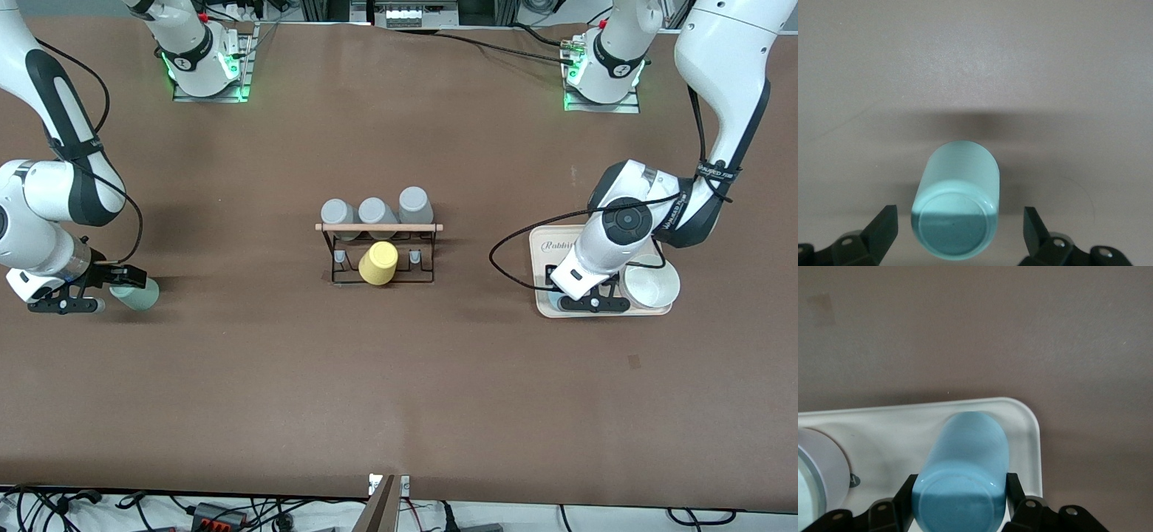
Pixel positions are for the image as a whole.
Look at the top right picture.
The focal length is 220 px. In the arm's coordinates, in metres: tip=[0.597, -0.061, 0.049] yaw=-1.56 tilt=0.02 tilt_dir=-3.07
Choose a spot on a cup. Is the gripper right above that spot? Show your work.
Cup: pixel (957, 215)
Going straight down, the gripper lands at: (963, 211)
Offset right in the picture ≈ -0.002 m
Offset up in the picture ≈ 0.011 m
Picture right, in the arm's axes = (cos(yaw), sin(yaw)) = (cos(-1.56), sin(-1.56)) = (0.011, -1.000)
Picture up, in the arm's axes = (-sin(yaw), cos(yaw)) = (1.000, 0.011)
Move = offset right × picture right + offset up × picture up = -0.002 × (0.011, -1.000) + 0.011 × (1.000, 0.011) = (0.011, 0.002) m
Target = tip + move = (0.597, -0.061) + (0.011, 0.002) = (0.608, -0.059) m
Length of the move = √(0.011² + 0.002²) = 0.011 m
Lined up (within 0.02 m)? 0.011 < 0.02, so yes
